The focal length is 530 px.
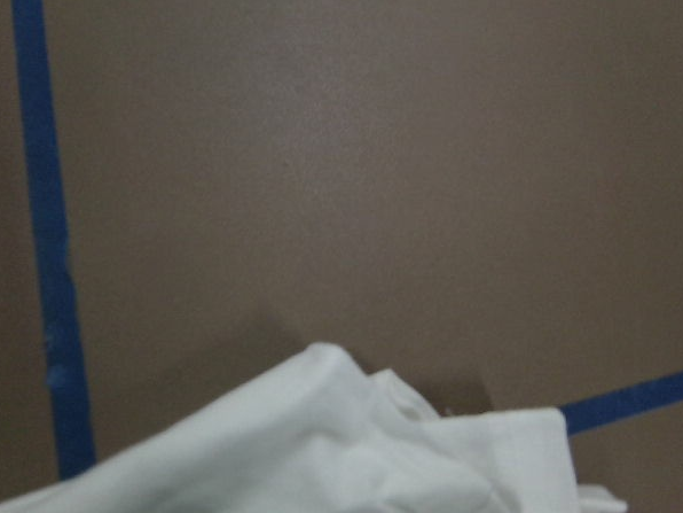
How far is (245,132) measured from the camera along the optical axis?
0.626 feet

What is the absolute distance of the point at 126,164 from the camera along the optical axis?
0.178 m

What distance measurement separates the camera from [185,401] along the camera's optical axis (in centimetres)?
15.8

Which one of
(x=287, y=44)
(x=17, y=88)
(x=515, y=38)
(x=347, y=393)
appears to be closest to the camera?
(x=347, y=393)

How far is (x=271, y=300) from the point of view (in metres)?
0.174

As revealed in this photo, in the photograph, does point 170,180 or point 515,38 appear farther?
point 515,38

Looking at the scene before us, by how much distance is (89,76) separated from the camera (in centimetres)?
18.5

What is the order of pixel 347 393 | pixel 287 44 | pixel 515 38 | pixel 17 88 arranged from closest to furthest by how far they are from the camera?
pixel 347 393
pixel 17 88
pixel 287 44
pixel 515 38

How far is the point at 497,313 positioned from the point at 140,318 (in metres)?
0.120

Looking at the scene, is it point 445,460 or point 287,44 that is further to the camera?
point 287,44

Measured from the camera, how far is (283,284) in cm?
17.6

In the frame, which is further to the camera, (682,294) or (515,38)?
(515,38)

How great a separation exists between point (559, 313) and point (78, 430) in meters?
0.163

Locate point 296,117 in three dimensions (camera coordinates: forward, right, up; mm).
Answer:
(197, -17, 52)

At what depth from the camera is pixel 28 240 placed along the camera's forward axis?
164 mm

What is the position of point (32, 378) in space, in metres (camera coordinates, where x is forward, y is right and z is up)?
(0.152, -0.089, -0.035)

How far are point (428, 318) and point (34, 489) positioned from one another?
0.416 feet

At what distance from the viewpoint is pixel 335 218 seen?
0.615 ft

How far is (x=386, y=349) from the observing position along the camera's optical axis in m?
0.176

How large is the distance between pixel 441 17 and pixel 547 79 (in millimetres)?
53

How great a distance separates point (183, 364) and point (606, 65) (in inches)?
8.62

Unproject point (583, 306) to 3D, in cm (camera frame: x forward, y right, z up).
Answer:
(19.8, 9.0, -1.9)

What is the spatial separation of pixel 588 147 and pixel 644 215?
36 mm
